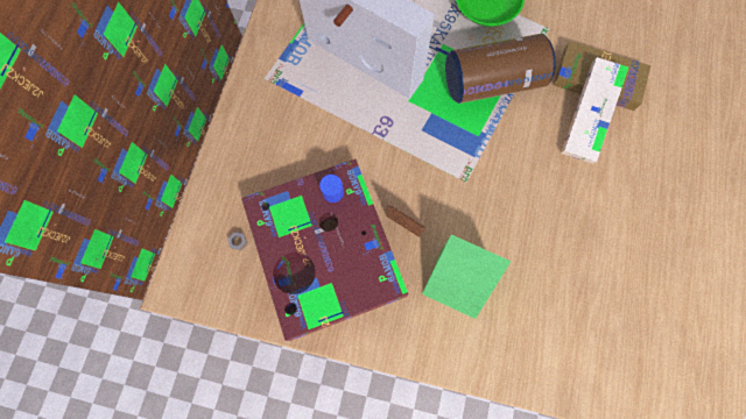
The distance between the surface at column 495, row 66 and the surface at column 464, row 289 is 10.5 in.
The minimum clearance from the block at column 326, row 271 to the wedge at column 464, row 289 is 0.7 in.
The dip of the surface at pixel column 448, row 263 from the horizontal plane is 50 deg.
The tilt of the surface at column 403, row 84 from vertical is 0 deg.
